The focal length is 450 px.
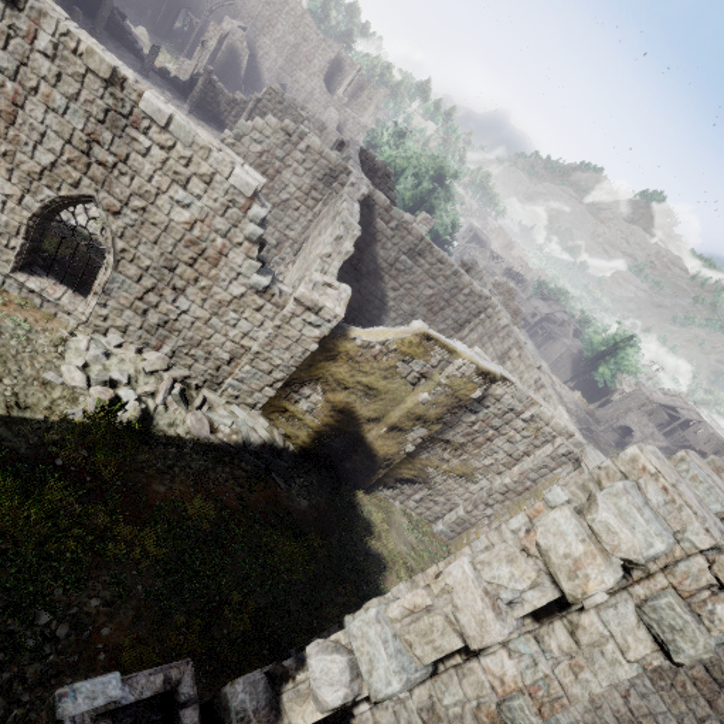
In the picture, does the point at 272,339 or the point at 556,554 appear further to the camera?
the point at 272,339

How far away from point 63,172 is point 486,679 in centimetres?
1303

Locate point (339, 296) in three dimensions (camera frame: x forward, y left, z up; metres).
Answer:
(12.39, 0.63, 1.75)

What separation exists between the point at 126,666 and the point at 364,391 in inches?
342

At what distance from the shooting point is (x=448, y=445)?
1512 cm

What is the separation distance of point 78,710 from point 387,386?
10.9 m

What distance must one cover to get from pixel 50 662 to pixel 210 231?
9116 millimetres

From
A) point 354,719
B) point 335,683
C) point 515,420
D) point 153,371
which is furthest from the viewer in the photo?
point 515,420

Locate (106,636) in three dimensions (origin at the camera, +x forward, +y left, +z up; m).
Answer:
(7.55, 4.48, -4.83)

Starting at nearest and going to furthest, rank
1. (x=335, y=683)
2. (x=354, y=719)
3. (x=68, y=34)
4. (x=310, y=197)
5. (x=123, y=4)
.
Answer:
(x=335, y=683) < (x=354, y=719) < (x=68, y=34) < (x=310, y=197) < (x=123, y=4)

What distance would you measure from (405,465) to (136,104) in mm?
12491

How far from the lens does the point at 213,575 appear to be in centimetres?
967

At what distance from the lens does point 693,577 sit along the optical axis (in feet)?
17.4

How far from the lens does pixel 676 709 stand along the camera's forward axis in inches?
472

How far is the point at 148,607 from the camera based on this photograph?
8334 millimetres

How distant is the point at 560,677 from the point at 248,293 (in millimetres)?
10190

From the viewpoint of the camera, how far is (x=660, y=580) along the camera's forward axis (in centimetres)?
547

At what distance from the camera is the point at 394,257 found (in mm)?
21614

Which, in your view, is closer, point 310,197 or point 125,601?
point 125,601

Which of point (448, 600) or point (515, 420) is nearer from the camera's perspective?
point (448, 600)

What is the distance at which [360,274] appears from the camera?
71.9ft

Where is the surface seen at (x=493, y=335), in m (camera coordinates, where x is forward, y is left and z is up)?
(21.97, -6.25, 1.24)

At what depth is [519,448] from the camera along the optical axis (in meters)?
15.3
